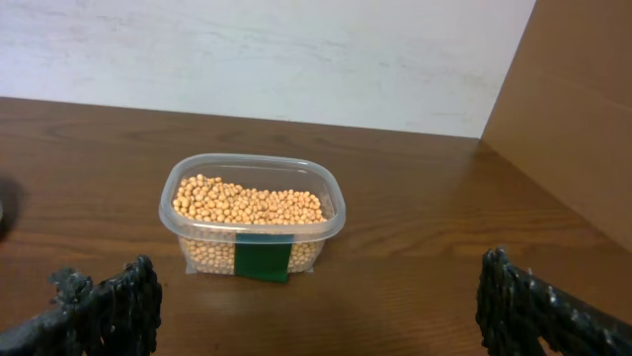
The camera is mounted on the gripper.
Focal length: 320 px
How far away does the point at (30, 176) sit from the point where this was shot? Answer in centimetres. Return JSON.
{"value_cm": 37.5}

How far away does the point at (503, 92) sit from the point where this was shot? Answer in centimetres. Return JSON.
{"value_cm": 65.1}

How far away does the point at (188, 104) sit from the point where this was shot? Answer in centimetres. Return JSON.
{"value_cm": 57.2}

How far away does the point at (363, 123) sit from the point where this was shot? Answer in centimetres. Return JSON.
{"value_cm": 64.9}

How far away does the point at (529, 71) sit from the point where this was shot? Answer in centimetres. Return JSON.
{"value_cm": 59.0}

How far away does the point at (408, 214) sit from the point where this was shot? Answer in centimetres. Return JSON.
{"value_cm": 42.0}

